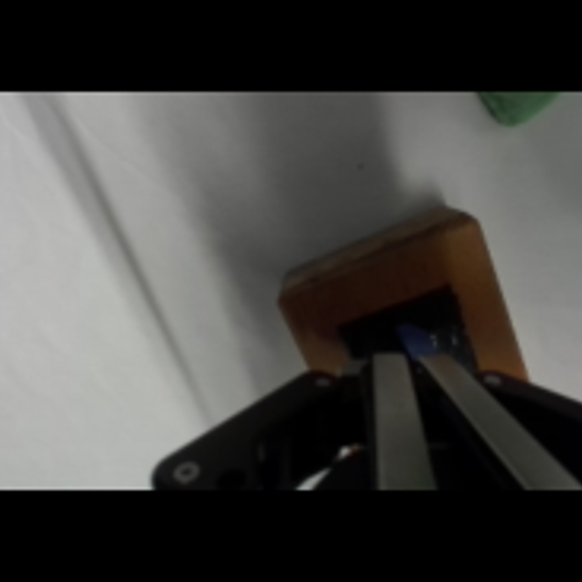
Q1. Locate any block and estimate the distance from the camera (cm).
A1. (x=400, y=276), 15.7 cm

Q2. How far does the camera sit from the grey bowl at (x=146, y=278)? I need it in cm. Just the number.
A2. Not in the image.

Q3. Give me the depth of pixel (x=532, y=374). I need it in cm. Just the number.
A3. 20.5

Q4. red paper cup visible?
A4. No.

